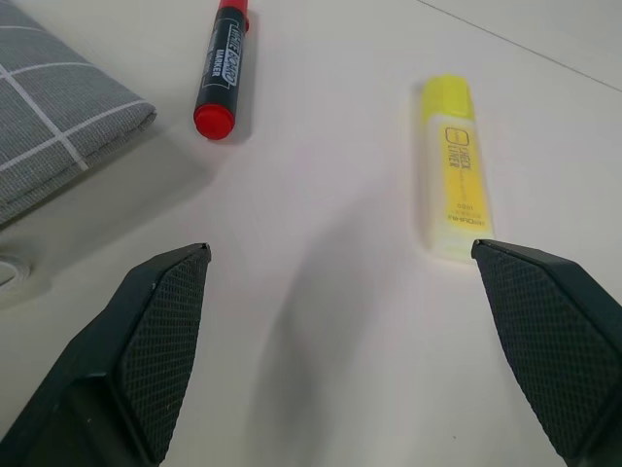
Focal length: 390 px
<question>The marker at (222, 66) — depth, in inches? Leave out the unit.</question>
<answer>7.2</answer>
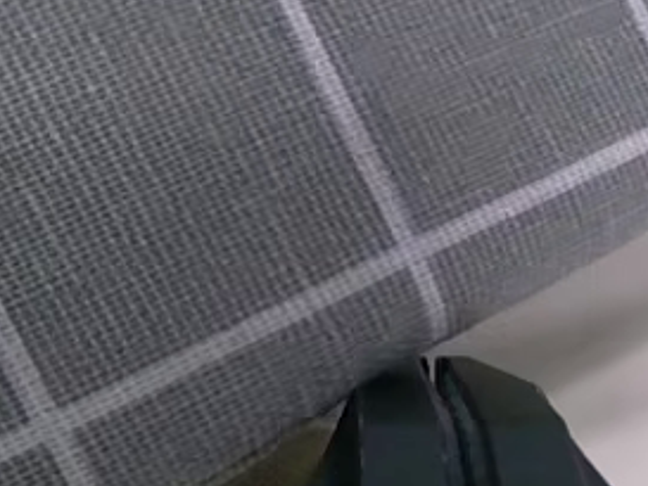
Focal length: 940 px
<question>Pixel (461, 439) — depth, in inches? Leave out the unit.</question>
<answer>3.1</answer>
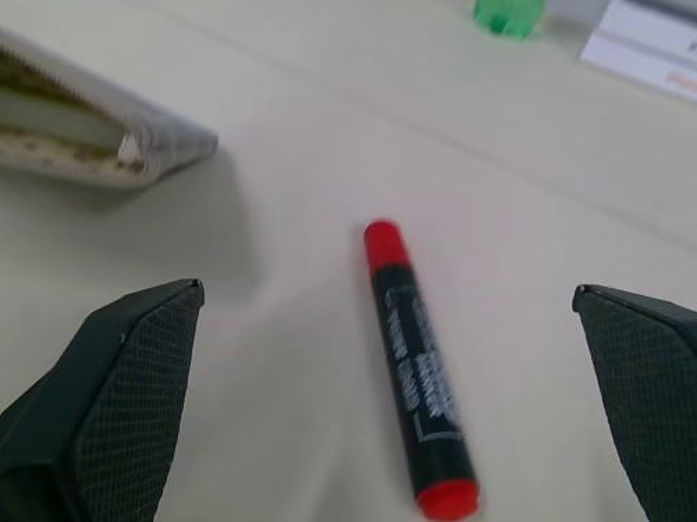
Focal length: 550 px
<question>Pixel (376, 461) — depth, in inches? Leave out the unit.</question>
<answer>6.3</answer>
